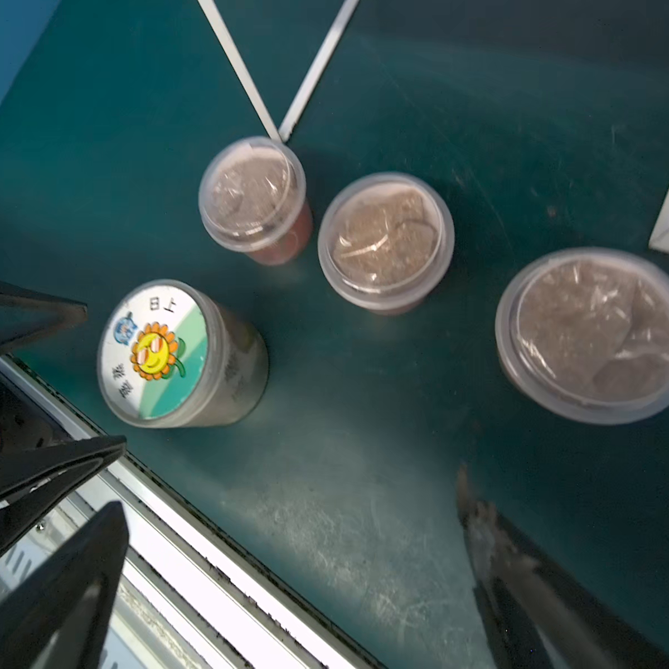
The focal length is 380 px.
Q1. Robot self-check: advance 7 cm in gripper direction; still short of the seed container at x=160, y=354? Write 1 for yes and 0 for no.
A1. 1

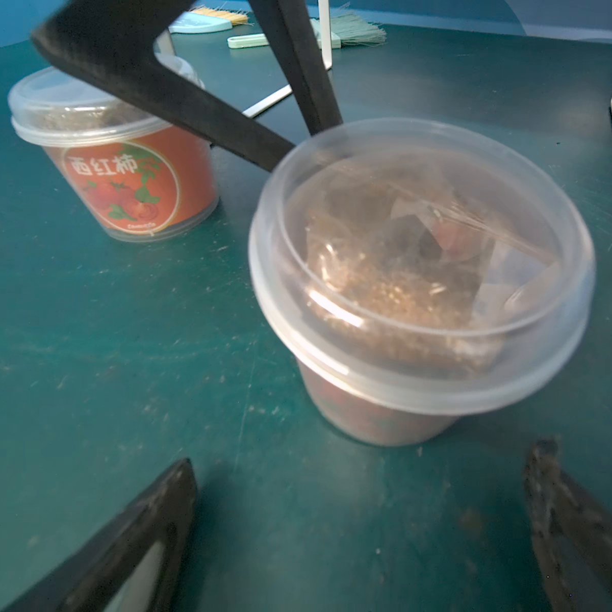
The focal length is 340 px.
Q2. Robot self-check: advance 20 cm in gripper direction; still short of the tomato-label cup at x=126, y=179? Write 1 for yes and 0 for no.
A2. 0

